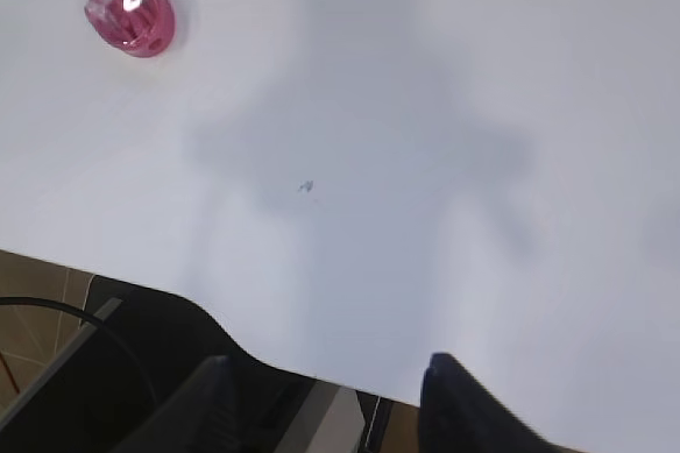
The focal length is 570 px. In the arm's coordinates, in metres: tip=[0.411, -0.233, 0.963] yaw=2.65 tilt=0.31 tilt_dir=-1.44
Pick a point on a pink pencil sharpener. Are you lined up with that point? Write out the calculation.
Pink pencil sharpener: at (135, 23)
Spot straight below the gripper: (379, 242)
Offset right in the image ≈ -0.119 m
Offset up in the image ≈ 0.106 m
Image right, in the arm's axes = (cos(yaw), sin(yaw)) = (cos(2.65), sin(2.65)) = (-0.882, 0.472)
Image up, in the arm's axes = (-sin(yaw), cos(yaw)) = (-0.472, -0.882)
Move = offset right × image right + offset up × image up = -0.119 × (-0.882, 0.472) + 0.106 × (-0.472, -0.882) = (0.055, -0.150) m
Target = tip + move = (0.411, -0.233) + (0.055, -0.150) = (0.466, -0.383) m
Distance to move = √(0.055² + (-0.150)²) = 0.160 m
Lined up (within 0.02 m)? 0.160 ≥ 0.02, so no
